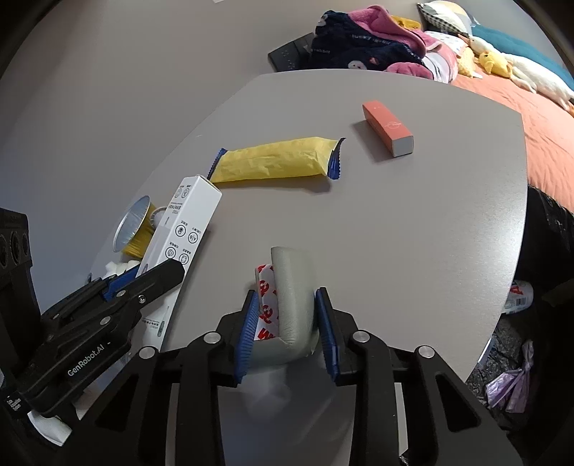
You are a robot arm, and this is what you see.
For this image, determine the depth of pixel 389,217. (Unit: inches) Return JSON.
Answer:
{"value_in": 5.3}
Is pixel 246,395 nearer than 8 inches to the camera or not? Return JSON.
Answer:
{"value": true}
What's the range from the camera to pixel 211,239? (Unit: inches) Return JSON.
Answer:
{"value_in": 7.6}
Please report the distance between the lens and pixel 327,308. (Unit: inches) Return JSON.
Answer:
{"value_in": 3.9}
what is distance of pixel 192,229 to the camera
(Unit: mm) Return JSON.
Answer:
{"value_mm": 145}
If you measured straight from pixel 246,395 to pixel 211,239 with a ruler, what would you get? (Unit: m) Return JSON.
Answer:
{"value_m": 0.135}
